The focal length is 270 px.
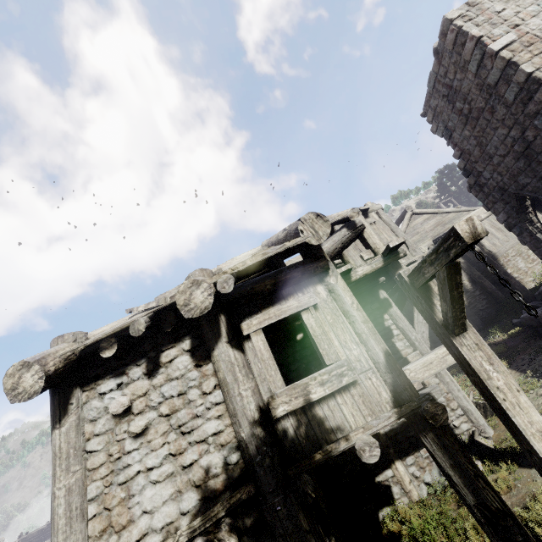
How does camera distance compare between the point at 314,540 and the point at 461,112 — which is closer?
the point at 314,540

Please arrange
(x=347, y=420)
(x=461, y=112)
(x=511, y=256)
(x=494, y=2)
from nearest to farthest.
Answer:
1. (x=347, y=420)
2. (x=494, y=2)
3. (x=461, y=112)
4. (x=511, y=256)

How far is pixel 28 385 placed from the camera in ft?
12.1

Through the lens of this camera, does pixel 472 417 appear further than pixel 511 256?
No

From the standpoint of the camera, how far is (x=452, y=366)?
13.3 m

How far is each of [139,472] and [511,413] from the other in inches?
179

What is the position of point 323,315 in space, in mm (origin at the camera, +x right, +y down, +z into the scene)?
(878, 750, 4570)

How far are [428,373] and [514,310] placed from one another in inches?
483

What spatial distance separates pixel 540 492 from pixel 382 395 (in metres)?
3.82

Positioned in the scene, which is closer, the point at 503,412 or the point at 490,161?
the point at 503,412

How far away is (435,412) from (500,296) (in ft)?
55.5

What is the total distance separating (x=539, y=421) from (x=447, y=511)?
5.04 meters

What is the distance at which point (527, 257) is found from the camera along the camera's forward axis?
1694 centimetres

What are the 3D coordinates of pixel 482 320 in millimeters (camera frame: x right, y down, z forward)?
(12512, 2934, 16047)

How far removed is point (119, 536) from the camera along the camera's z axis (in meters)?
3.44

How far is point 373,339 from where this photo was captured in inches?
167

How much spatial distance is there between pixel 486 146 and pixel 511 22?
12.4 feet

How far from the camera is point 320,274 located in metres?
4.88

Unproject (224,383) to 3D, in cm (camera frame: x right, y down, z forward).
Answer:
(-69, 167, 404)

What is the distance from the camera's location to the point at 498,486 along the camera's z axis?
569 centimetres

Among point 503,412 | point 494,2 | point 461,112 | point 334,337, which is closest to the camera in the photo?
point 503,412

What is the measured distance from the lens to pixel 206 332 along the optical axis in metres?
4.41

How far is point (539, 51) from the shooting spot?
26.2ft
